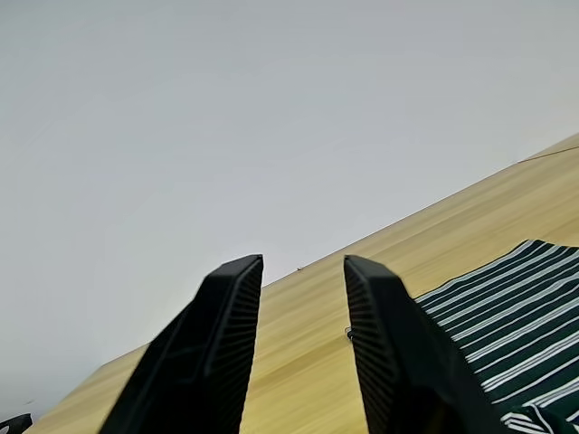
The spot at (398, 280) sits 7.1cm from the camera.
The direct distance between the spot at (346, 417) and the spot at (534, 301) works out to 23.9cm.
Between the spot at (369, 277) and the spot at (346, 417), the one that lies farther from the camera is the spot at (346, 417).
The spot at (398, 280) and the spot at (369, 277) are 0.7cm apart.
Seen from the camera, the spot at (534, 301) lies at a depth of 30.0cm.
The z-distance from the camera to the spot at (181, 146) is 73.2cm.
